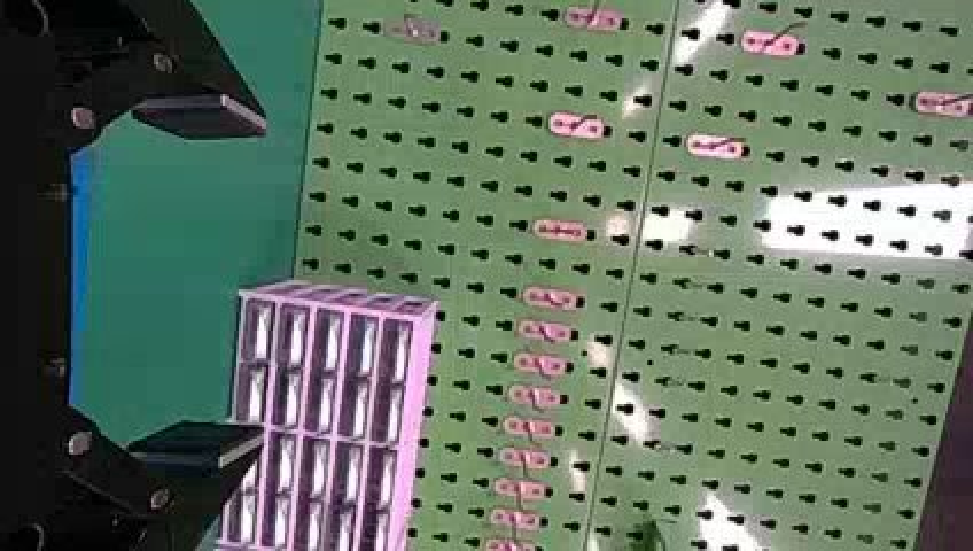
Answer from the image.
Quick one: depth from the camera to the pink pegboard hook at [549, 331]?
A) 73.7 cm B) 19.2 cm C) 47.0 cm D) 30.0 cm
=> A
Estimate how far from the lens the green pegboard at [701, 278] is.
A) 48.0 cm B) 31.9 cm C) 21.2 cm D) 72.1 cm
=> D
